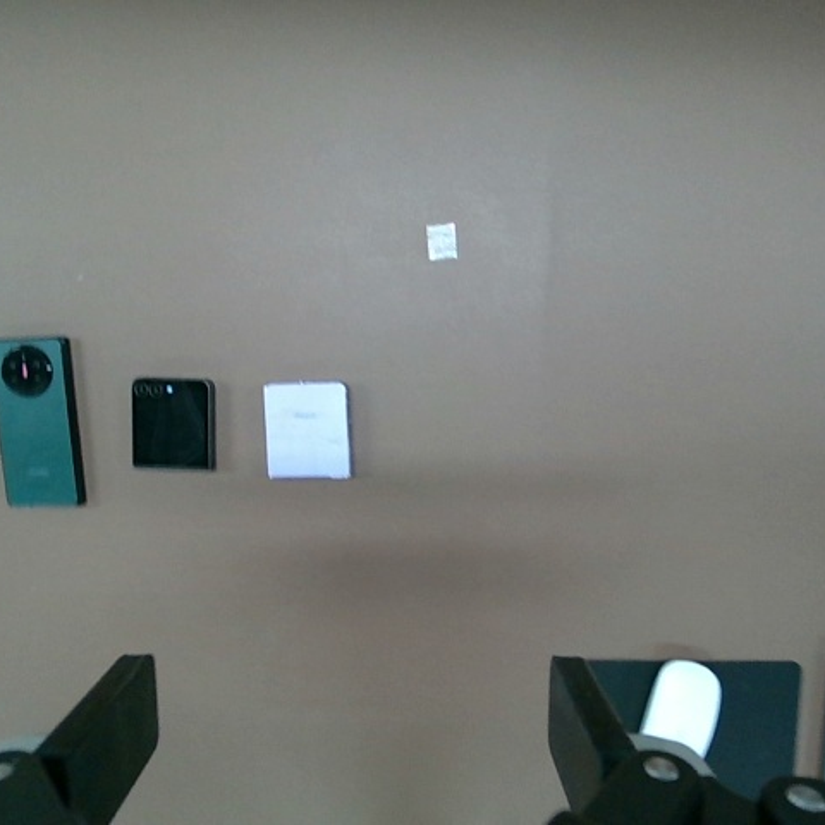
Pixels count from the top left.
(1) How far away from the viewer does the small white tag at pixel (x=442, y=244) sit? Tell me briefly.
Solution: That's 58.0 centimetres.
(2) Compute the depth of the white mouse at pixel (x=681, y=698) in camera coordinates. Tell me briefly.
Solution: Around 60.7 centimetres.
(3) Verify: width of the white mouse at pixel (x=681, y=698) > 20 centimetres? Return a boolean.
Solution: false
